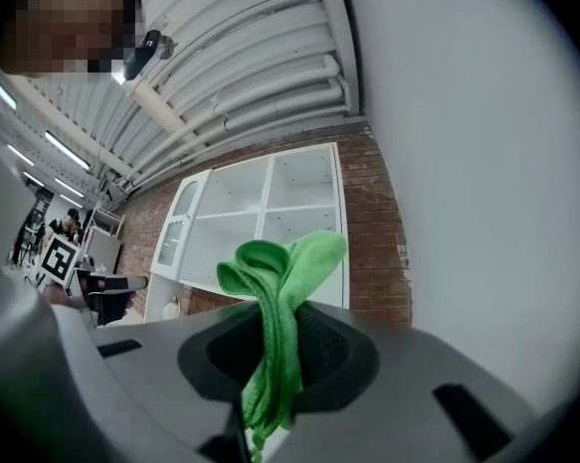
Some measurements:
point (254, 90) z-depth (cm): 83
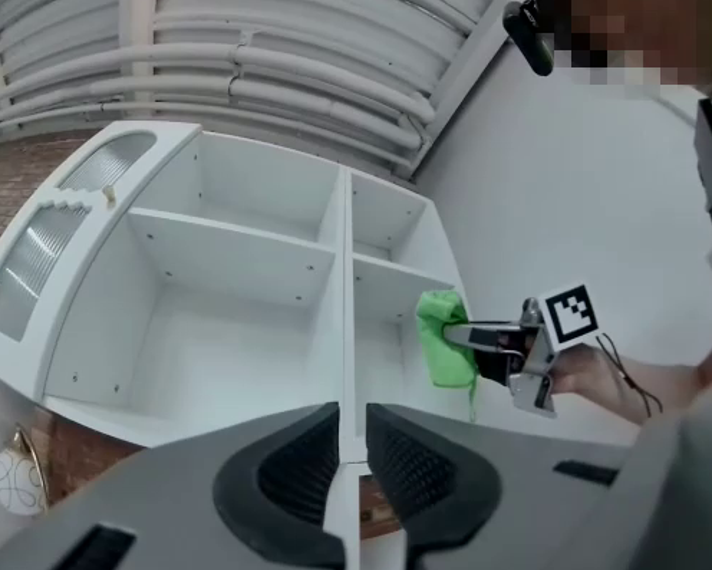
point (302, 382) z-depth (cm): 47
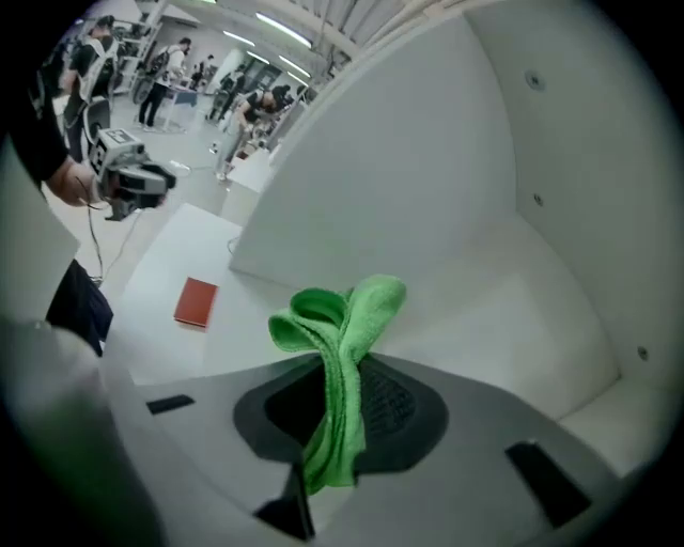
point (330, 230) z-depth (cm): 14
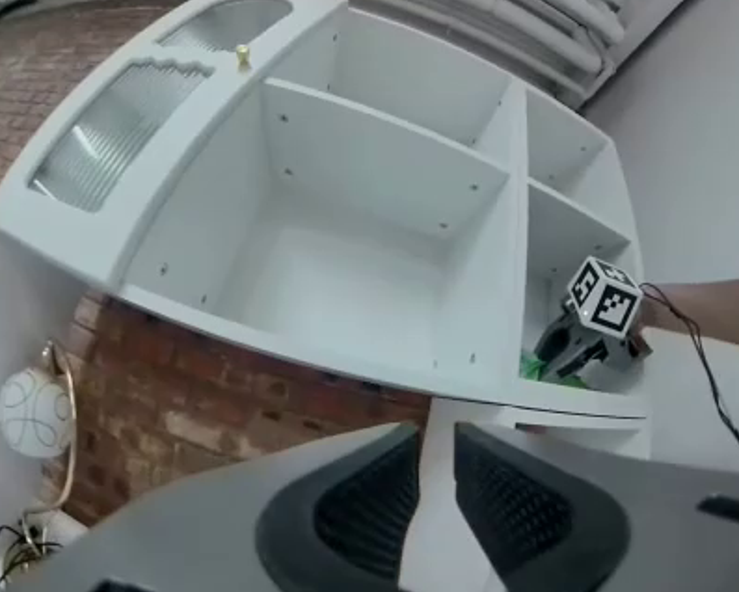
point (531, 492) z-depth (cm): 6
